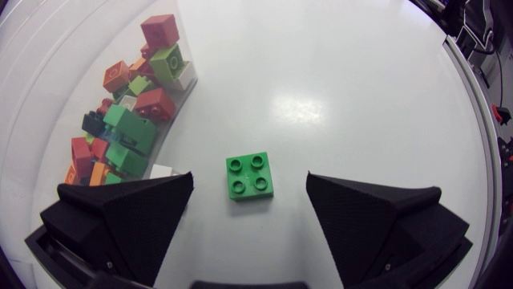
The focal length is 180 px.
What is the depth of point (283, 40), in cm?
22.4
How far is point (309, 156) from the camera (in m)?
0.148
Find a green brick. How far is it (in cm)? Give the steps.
Position in the image: (248, 168)
Endpoints: (227, 179), (270, 174)
Span in the image = √((270 − 227)² + (179 − 174)²) = 43 px
Actual span ≈ 3.1 cm
Depth = focal length × actual span / span in the image = 180 × 3.1 / 43 = 13.0 cm
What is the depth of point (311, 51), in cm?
20.7
